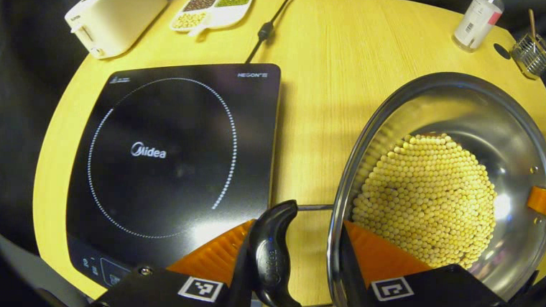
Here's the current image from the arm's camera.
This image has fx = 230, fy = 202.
Looking at this photo, is the black induction cooktop at (168, 151) or the table at (326, 44) farther from where the picture was taken? Format: JSON
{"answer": "table"}

Give the depth of the steel pot at (470, 108) relative to the camera. (in centimeters) Format: JSON
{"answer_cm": 15}

Work out how far the spot at (330, 16) is from the camera's viewpoint. (in centimeters) Format: JSON
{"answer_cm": 33}

The spot at (414, 139) further away than the spot at (167, 29)? Format: JSON
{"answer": false}

how far the spot at (414, 139) from the steel pot at (470, 108)
(in centimeters) Format: JSON
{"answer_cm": 7}

How much distance lies between the black induction cooktop at (168, 151) and the table at (326, 44), point to point, in centimeters? Format: JSON
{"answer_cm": 28}

I want the one farther from the camera, the spot at (146, 59) or the spot at (390, 114). Format: JSON
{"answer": "spot at (146, 59)"}

Depth estimate for the spot at (267, 97), please. (in centimeters) Format: JSON
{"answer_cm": 22}

